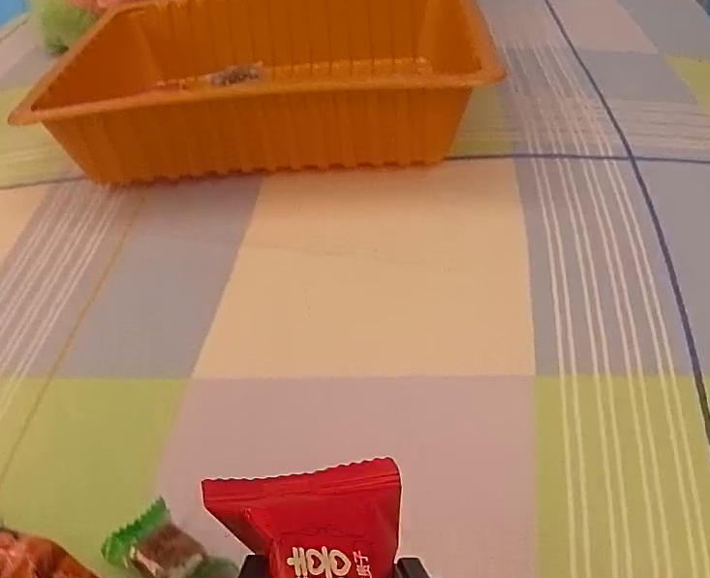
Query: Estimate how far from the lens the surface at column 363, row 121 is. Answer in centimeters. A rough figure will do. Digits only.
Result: 39
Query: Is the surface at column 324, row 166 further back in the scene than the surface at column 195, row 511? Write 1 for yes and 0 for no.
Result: 1
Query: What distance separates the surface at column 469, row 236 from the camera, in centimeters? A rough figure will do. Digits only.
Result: 37
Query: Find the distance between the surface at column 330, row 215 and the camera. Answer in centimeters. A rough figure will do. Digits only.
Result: 39
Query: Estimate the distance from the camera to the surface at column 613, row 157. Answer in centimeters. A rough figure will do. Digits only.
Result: 42
